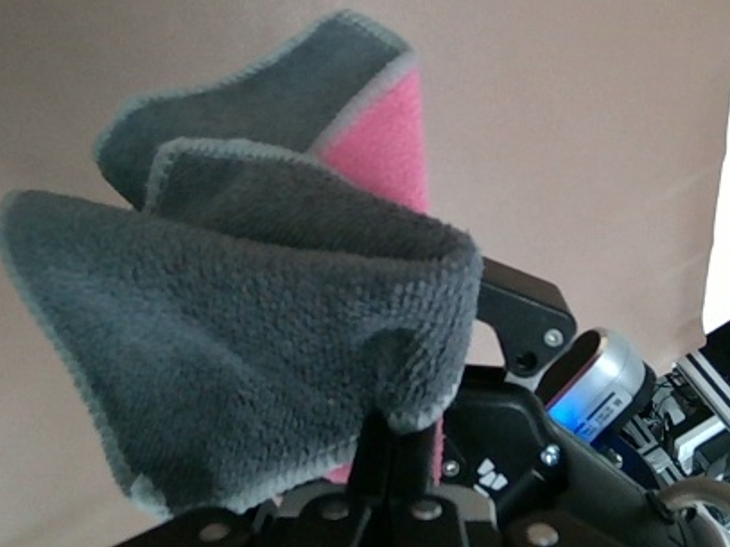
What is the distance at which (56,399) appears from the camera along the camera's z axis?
0.622 meters

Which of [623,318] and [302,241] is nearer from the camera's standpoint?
[302,241]

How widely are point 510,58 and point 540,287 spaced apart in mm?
352

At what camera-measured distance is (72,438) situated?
2.197 feet

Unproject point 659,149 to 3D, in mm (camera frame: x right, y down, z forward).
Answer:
(317, -133, 712)

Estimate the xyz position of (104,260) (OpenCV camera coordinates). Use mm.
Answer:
(-56, -3, 158)

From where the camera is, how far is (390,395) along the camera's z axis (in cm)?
15.5

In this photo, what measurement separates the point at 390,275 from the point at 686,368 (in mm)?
1163

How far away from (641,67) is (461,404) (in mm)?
484

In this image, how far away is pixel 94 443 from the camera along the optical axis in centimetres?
68.5

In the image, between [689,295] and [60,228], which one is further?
[689,295]

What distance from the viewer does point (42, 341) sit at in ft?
1.866

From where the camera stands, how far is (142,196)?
0.609 ft

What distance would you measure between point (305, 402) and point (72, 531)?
2.340 feet

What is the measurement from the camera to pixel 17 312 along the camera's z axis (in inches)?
21.23

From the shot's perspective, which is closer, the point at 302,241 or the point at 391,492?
the point at 391,492

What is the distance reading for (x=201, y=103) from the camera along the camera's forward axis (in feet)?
0.616
